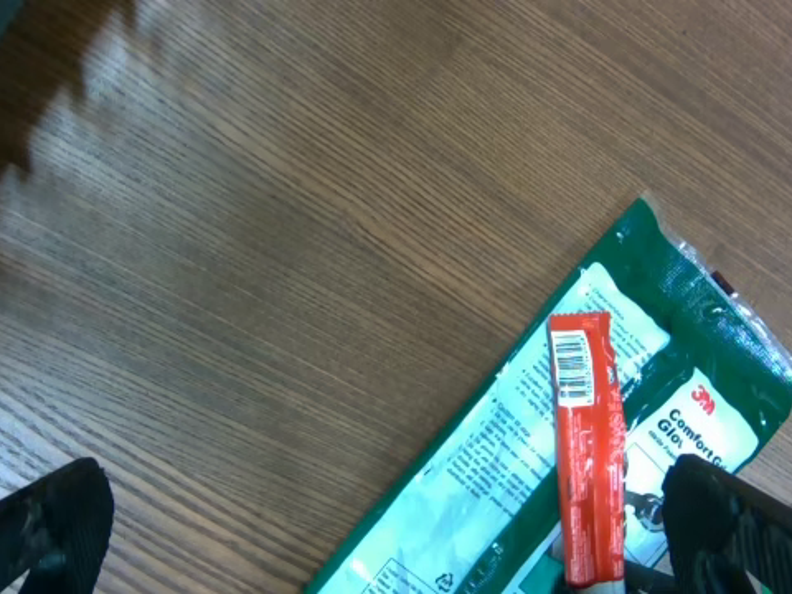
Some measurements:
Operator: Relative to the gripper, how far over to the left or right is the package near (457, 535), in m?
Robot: right 0.029 meters
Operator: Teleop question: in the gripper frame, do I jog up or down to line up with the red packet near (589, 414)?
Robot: down
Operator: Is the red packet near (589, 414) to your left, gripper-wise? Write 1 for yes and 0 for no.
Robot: 0
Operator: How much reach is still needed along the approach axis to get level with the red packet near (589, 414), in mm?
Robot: about 112 millimeters
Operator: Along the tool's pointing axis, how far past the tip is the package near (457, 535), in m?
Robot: about 0.092 meters
